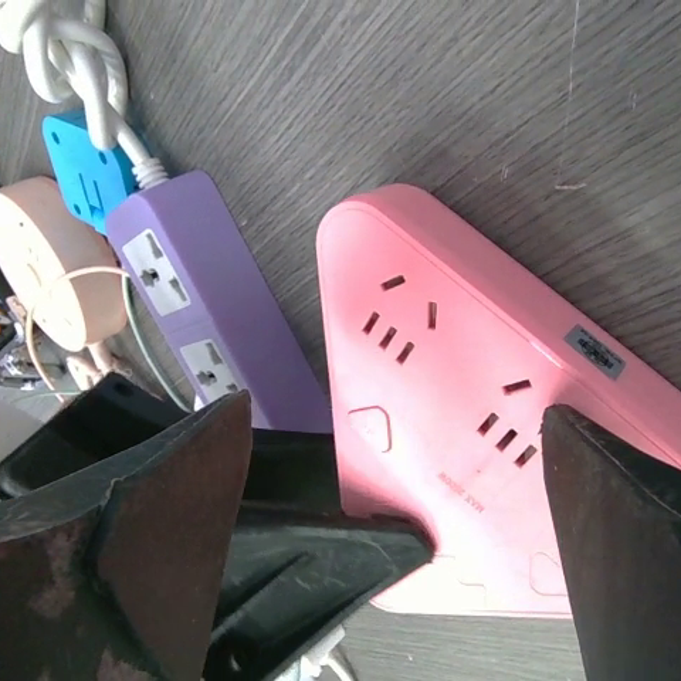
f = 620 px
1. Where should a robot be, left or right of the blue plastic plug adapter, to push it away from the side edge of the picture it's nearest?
Left
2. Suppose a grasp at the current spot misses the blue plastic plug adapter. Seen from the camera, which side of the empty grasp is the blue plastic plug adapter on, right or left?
Left
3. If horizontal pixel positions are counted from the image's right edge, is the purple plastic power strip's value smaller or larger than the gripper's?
Larger
